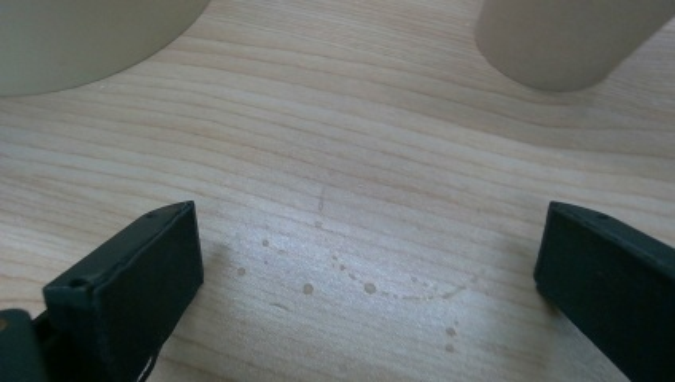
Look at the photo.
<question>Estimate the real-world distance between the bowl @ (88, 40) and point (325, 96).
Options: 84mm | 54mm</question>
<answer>84mm</answer>
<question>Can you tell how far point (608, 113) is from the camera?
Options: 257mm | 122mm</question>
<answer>122mm</answer>
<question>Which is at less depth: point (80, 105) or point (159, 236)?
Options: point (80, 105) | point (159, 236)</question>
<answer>point (159, 236)</answer>
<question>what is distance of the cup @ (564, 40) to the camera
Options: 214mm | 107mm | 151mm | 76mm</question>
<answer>107mm</answer>
